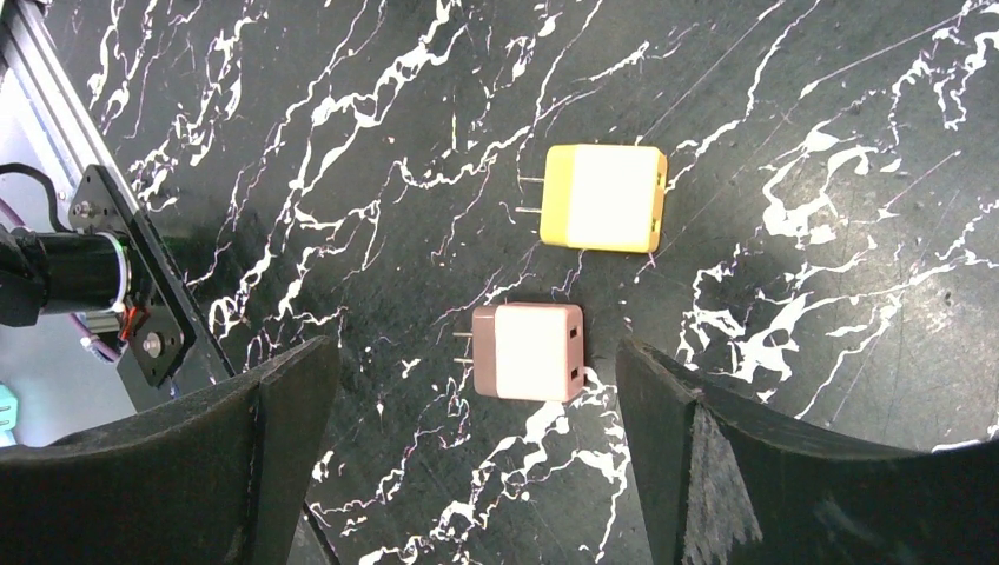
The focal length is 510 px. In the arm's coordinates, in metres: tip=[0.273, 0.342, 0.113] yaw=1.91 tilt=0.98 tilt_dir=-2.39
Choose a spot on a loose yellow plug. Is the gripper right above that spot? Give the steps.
Loose yellow plug: at (603, 197)
Spot straight below the gripper: (567, 328)
Gap right in the picture ≈ 0.017 m
Gap up in the picture ≈ 0.052 m
Picture right, in the arm's axes = (cos(yaw), sin(yaw)) = (cos(1.91), sin(1.91)) = (-0.333, 0.943)
Picture up, in the arm's axes = (-sin(yaw), cos(yaw)) = (-0.943, -0.333)
Move = gap right * picture right + gap up * picture up = 0.017 * (-0.333, 0.943) + 0.052 * (-0.943, -0.333) = (-0.055, -0.001) m
New position = tip + move = (0.273, 0.342) + (-0.055, -0.001) = (0.218, 0.341) m
Distance to move = sqrt((-0.055)^2 + (-0.001)^2) = 0.055 m
Lined up (within 0.02 m)? 0.055 >= 0.02, so no
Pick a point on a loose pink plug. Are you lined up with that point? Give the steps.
Loose pink plug: at (527, 352)
Spot straight below the gripper: (567, 328)
Gap right in the picture ≈ -0.018 m
Gap up in the picture ≈ -0.011 m
Picture right, in the arm's axes = (cos(yaw), sin(yaw)) = (cos(1.91), sin(1.91)) = (-0.333, 0.943)
Picture up, in the arm's axes = (-sin(yaw), cos(yaw)) = (-0.943, -0.333)
Move = gap right * picture right + gap up * picture up = -0.018 * (-0.333, 0.943) + (-0.011) * (-0.943, -0.333) = (0.016, -0.013) m
New position = tip + move = (0.273, 0.342) + (0.016, -0.013) = (0.289, 0.329) m
Distance to move = sqrt(0.016^2 + (-0.013)^2) = 0.021 m
Lined up (within 0.02 m)? 0.021 >= 0.02, so no
